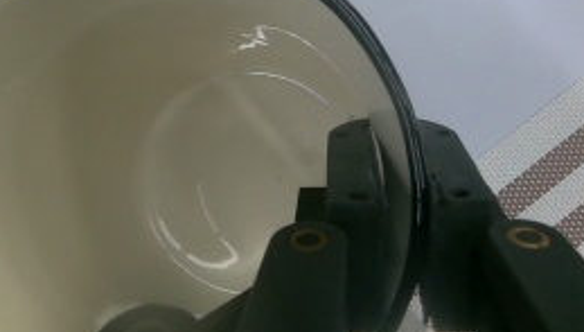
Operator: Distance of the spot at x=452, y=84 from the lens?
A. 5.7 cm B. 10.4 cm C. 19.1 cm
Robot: C
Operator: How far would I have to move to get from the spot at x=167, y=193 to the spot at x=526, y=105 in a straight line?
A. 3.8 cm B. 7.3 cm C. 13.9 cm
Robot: C
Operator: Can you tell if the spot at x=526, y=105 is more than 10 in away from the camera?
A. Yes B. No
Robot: B
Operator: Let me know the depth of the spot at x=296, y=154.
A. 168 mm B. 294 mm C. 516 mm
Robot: A
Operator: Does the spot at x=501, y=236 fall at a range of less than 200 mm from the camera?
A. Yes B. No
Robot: A
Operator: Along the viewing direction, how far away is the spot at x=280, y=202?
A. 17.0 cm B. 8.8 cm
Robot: A
